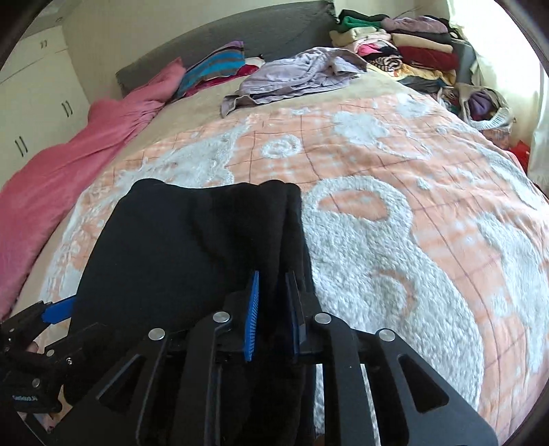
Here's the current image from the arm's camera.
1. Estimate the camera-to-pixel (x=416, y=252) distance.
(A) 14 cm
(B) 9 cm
(A)
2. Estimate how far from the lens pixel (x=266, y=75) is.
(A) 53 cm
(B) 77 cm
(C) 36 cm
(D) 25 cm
(A)
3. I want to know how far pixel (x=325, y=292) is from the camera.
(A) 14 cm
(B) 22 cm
(A)
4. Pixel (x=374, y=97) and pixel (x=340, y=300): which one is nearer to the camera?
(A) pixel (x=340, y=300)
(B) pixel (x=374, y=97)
(A)
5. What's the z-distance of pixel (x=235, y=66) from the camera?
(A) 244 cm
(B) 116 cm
(B)
